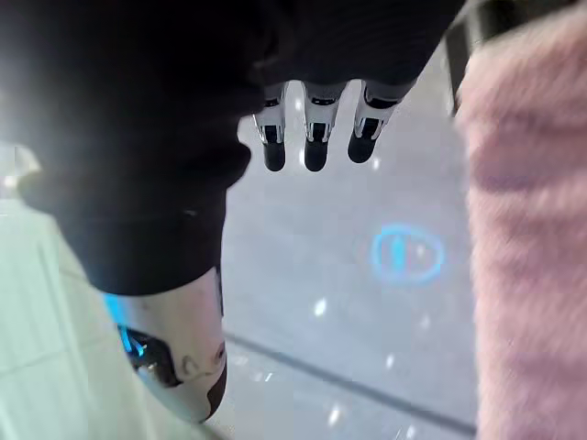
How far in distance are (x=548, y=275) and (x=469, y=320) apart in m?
0.080

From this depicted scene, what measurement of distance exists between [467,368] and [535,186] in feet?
0.457

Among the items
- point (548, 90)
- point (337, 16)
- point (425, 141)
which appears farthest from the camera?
point (425, 141)

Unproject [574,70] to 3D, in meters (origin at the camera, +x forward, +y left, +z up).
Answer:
(0.110, -0.121, 0.067)

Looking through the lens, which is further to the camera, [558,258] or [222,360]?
[558,258]

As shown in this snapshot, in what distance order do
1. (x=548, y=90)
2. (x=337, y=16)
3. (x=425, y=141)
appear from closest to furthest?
(x=337, y=16), (x=548, y=90), (x=425, y=141)

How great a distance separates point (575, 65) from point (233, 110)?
15.2 centimetres

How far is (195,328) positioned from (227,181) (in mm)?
37

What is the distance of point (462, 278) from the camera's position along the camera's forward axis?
0.629 ft

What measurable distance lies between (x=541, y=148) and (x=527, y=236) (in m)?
0.041

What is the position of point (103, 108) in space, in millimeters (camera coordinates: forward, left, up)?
(38, 25, 17)

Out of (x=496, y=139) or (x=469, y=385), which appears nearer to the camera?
(x=496, y=139)

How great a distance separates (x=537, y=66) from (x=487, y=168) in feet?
0.152

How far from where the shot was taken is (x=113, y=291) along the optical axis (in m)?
0.057

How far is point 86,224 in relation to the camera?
0.160 feet

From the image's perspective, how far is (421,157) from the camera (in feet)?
0.640

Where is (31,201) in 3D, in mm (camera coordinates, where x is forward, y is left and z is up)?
(46, 43, 5)

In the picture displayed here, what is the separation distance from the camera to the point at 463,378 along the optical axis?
19.8 centimetres

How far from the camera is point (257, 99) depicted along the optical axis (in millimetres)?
50

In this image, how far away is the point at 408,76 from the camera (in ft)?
0.229

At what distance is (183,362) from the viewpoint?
6.5 centimetres

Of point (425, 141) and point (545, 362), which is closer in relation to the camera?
point (545, 362)

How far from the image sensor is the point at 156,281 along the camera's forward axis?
60 millimetres
